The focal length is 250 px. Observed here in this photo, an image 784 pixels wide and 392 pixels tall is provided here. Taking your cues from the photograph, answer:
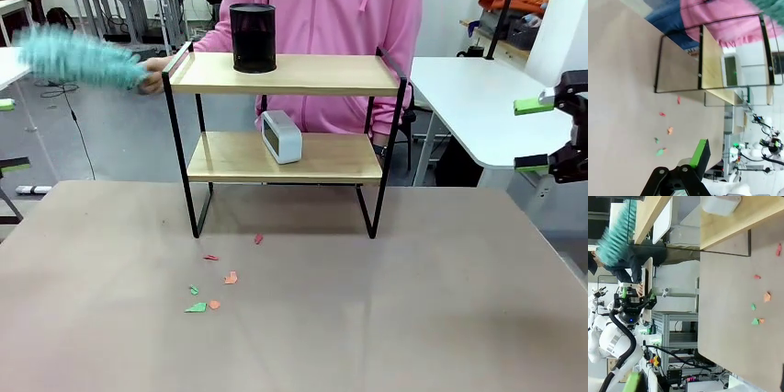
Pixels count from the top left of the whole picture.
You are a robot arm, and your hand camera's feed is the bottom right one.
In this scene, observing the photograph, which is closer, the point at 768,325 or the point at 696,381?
the point at 768,325

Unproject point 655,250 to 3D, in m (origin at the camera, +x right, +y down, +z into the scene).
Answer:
(-0.287, -0.417, 2.402)

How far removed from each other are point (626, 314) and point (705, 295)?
13.24 inches

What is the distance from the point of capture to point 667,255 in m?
2.494

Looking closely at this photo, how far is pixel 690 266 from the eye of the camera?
367.5 centimetres

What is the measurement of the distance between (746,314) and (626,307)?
403 millimetres

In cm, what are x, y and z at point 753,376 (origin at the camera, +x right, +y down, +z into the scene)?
(19.4, 23.5, 68.1)

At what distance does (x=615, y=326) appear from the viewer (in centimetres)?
89.4

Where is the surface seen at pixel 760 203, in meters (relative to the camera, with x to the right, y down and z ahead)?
(0.128, -0.157, 0.407)

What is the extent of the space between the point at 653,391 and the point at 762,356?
1.812m

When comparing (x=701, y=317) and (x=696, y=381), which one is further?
(x=696, y=381)

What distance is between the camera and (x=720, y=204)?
0.491 meters

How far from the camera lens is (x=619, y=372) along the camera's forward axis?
2.902 feet

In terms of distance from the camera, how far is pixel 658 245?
241.1cm

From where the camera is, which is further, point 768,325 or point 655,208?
point 768,325

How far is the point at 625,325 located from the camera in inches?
34.18

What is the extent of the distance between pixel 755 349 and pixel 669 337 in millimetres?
1954

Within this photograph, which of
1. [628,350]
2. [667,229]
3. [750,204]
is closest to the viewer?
[750,204]

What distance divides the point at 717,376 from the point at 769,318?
193.9 cm

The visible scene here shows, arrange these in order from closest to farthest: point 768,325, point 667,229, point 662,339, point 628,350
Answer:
point 768,325, point 628,350, point 667,229, point 662,339

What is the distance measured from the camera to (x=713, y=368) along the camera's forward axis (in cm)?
243.0

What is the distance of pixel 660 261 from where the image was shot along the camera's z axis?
8.184 ft

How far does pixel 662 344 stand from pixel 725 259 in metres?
1.625
